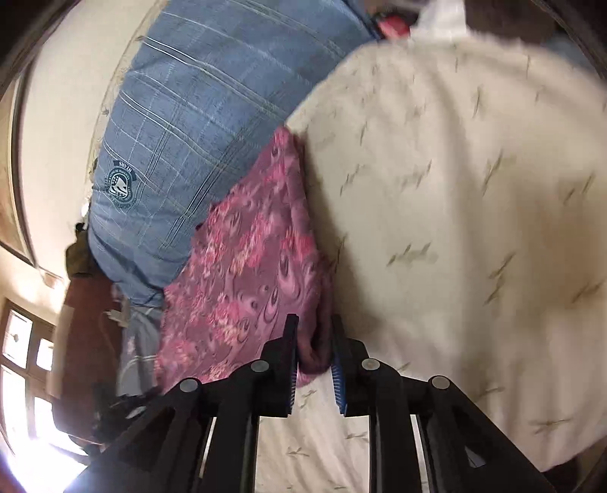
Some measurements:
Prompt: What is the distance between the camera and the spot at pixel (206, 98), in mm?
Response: 320

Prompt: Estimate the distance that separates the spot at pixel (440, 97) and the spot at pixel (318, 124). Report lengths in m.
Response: 0.152

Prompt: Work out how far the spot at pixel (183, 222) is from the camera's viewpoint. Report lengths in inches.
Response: 19.6

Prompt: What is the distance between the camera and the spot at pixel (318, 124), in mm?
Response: 232

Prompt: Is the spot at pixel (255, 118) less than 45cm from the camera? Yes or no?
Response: Yes.

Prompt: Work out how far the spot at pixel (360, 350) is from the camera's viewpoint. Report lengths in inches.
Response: 3.5

